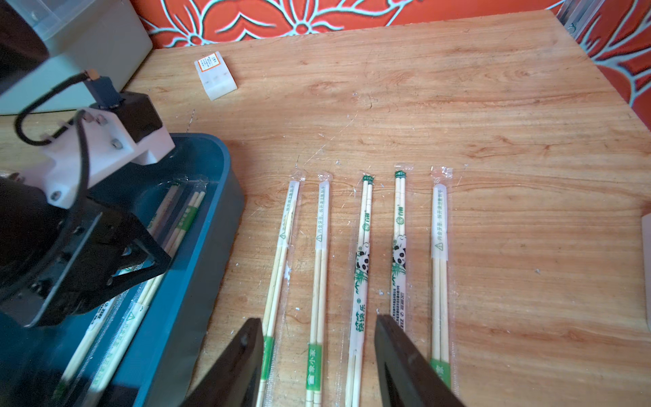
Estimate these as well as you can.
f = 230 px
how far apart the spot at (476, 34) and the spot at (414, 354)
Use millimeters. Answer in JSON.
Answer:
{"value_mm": 468}
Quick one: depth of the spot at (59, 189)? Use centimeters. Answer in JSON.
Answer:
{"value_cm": 14.4}
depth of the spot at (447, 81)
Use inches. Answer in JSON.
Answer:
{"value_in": 12.6}
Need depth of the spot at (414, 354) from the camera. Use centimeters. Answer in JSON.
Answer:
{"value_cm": 7.1}
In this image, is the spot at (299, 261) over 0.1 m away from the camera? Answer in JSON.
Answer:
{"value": true}
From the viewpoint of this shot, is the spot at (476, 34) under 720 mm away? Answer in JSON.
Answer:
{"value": true}
